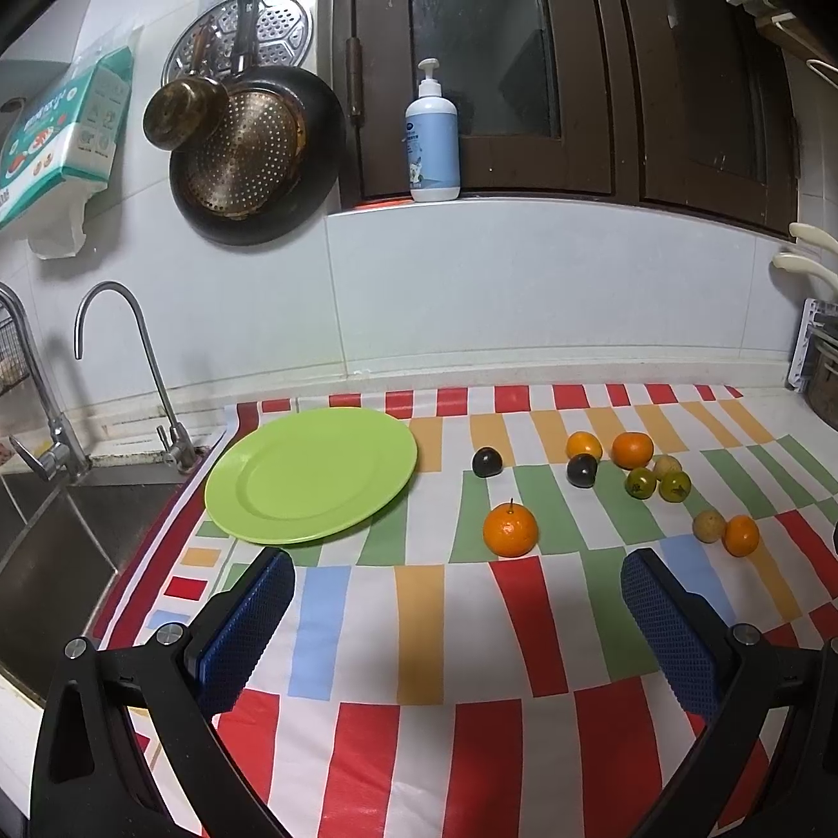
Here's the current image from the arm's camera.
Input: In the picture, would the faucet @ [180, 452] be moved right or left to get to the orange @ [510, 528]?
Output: Right.
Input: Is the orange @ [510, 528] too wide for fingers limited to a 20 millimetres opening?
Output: Yes.
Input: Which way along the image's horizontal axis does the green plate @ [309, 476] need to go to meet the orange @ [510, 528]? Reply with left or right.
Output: Right.
